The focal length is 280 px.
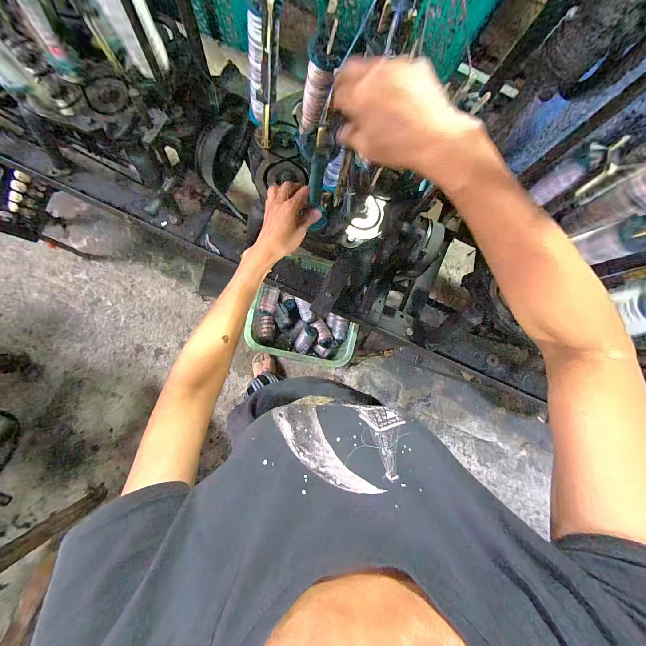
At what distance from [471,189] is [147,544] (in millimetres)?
343

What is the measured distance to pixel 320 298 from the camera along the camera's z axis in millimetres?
643

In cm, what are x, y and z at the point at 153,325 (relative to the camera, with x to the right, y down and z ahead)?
(-71.3, 1.0, 117.2)

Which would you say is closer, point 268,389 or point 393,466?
point 393,466

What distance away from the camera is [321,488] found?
22.0 centimetres

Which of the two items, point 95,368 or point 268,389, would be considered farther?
point 95,368

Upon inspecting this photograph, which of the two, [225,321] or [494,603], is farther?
[225,321]

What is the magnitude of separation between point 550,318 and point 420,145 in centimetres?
18.0

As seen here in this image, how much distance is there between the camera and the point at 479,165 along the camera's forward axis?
0.694ft

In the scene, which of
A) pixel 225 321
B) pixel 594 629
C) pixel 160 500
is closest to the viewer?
pixel 594 629

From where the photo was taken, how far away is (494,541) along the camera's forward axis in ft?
0.577

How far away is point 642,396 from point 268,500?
0.293 m

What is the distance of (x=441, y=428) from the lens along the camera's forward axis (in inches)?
49.67

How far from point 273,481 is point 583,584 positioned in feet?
0.645

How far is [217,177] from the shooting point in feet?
1.865

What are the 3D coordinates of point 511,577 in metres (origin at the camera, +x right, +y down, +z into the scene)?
(0.109, 0.147, 0.161)

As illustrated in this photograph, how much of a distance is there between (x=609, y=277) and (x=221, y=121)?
71.6cm

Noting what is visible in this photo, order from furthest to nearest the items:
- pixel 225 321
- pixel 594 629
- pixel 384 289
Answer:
pixel 384 289 → pixel 225 321 → pixel 594 629

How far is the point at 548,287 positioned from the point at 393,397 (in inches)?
43.71

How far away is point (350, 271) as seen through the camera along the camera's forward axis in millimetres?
613

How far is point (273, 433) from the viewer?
10.16 inches

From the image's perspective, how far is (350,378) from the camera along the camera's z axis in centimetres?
124.0

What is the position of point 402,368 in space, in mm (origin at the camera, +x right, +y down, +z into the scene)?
(363, 210, 1271)
